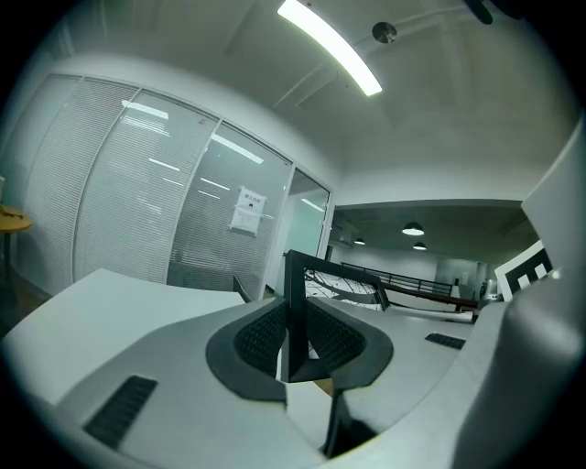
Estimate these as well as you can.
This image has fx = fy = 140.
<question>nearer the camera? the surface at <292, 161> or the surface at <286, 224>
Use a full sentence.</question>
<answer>Of the surface at <292, 161> and the surface at <286, 224>, nearest the camera position is the surface at <292, 161>.</answer>
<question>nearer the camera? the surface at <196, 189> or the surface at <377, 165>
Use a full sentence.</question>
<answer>Of the surface at <196, 189> and the surface at <377, 165>, nearest the camera position is the surface at <196, 189>.</answer>
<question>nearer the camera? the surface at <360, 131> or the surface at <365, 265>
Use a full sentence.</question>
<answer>Of the surface at <360, 131> and the surface at <365, 265>, nearest the camera position is the surface at <360, 131>.</answer>
